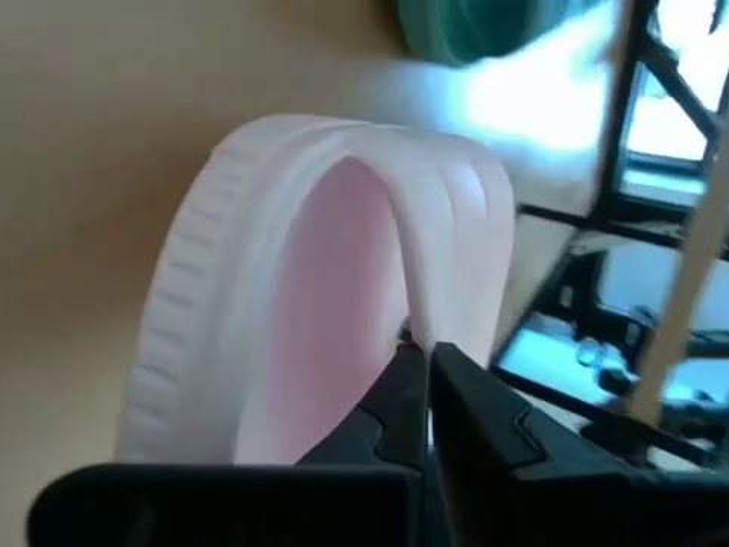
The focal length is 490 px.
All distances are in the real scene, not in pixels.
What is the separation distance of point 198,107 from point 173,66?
0.044ft

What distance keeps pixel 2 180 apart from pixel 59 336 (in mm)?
45

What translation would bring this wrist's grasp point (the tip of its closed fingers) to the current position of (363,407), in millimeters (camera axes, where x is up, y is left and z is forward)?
(1, 11, -38)

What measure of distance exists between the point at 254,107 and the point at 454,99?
14.8 centimetres

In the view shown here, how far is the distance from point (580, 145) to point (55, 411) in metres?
0.558

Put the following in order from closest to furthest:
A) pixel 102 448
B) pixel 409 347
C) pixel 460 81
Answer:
pixel 409 347, pixel 102 448, pixel 460 81

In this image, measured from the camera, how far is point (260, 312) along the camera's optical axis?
9.0 centimetres

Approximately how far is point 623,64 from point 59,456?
2.215ft

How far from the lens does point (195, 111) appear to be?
0.146 metres

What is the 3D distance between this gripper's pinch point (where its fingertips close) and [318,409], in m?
0.054

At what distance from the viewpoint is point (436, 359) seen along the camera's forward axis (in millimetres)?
93

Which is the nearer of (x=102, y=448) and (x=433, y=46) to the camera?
(x=102, y=448)

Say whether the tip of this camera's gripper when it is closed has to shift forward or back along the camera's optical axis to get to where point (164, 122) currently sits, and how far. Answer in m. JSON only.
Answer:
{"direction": "forward", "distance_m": 0.030}

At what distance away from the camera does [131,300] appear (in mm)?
148

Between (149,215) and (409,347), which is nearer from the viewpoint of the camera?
(409,347)

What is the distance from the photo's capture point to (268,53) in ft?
0.531

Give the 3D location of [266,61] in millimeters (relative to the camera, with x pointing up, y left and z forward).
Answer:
(70, 32, 162)

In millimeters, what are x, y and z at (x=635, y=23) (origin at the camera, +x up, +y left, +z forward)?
(289, -313, 563)

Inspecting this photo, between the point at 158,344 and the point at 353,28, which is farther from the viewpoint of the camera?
the point at 353,28

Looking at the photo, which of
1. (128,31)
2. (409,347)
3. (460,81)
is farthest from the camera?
(460,81)

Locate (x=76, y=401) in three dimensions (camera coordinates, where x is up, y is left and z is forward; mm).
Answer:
(-38, 85, 144)

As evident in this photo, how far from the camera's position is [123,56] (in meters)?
0.125

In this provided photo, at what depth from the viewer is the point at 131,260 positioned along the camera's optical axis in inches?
5.68

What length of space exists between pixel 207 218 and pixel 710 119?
25.28 inches

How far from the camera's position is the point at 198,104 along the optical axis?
146 millimetres

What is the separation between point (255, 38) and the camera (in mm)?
156

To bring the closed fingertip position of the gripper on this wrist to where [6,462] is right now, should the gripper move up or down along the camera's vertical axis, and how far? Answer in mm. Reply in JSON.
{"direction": "down", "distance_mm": 31}
